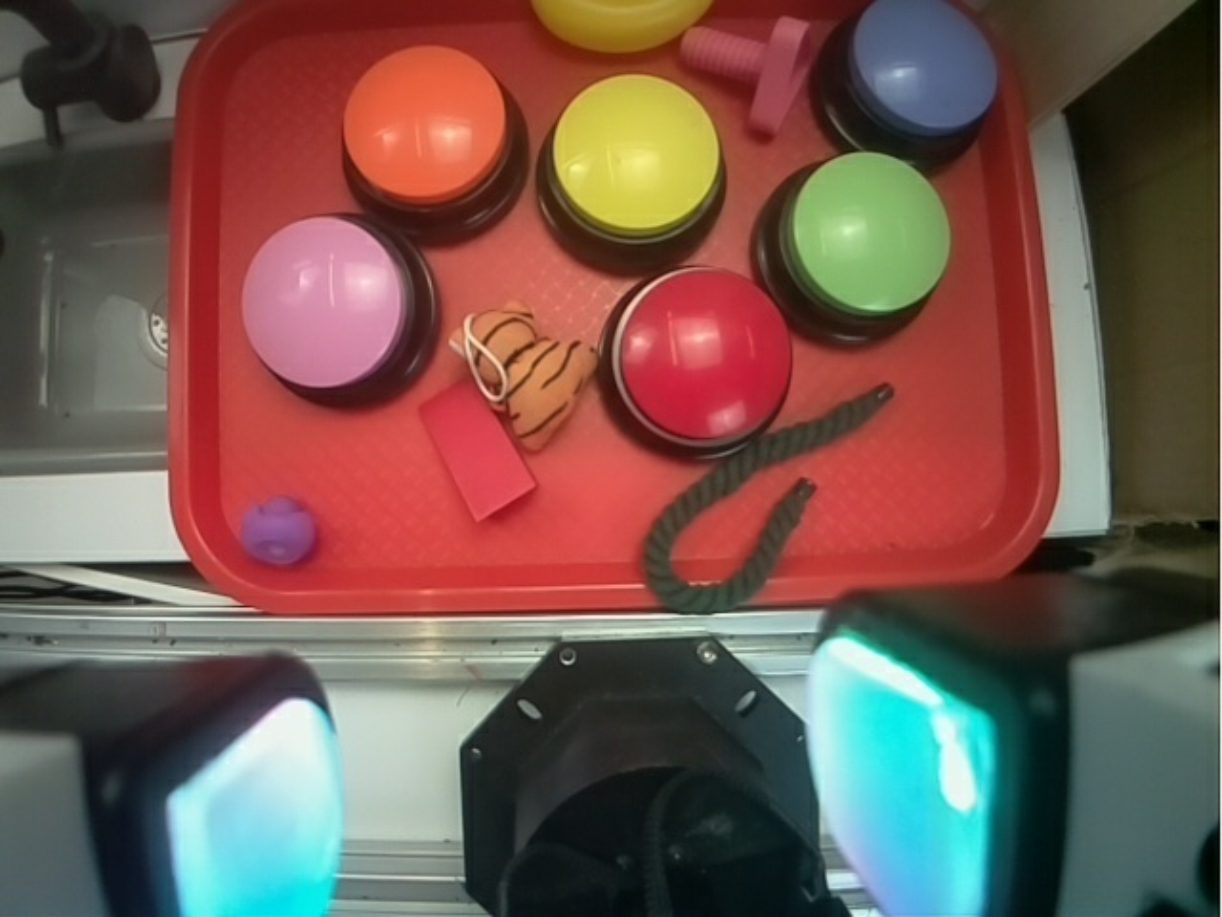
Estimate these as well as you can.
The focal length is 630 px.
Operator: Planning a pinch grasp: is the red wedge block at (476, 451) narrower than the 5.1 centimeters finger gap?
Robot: Yes.
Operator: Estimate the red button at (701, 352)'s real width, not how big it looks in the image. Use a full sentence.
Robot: From the image, the width of the red button at (701, 352) is estimated at 7.4 centimeters.
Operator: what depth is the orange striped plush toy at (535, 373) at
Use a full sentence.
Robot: The distance from the camera to the orange striped plush toy at (535, 373) is 25.4 centimeters.
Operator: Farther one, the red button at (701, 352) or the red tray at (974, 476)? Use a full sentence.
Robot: Depth comparison of the red button at (701, 352) and the red tray at (974, 476): the farther is the red tray.
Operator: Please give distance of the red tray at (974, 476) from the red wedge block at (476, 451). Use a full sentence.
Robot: The Euclidean distance from the red tray at (974, 476) to the red wedge block at (476, 451) measures 23.5 centimeters.
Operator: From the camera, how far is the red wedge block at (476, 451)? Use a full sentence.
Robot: The range from the camera to the red wedge block at (476, 451) is 27.3 centimeters.
